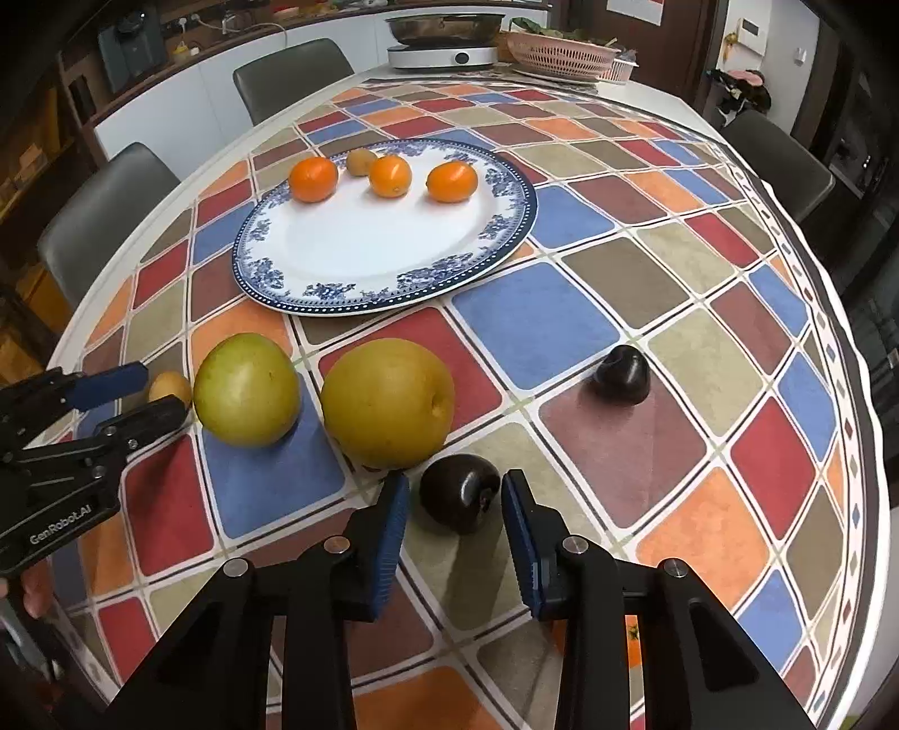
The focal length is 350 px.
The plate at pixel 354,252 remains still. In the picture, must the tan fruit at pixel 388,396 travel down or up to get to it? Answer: Up
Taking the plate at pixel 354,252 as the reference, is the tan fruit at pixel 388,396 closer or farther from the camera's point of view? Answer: Closer
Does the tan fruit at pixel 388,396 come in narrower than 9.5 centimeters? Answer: Yep
